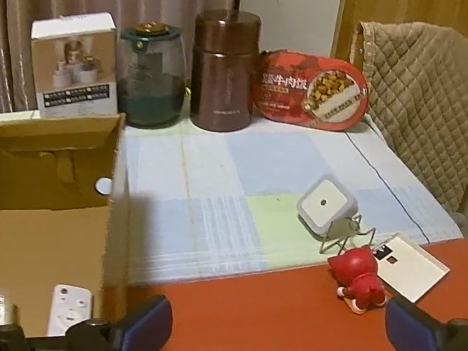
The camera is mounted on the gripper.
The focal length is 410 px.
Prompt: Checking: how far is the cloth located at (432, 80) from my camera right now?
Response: 84.4cm

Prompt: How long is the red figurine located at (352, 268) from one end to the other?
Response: 6.7cm

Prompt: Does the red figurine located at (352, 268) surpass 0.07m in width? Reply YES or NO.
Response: NO

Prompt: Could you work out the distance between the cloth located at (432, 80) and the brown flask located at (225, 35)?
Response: 49.1cm

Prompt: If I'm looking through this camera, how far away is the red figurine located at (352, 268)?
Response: 42.1cm

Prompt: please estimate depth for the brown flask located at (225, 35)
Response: 59.9cm

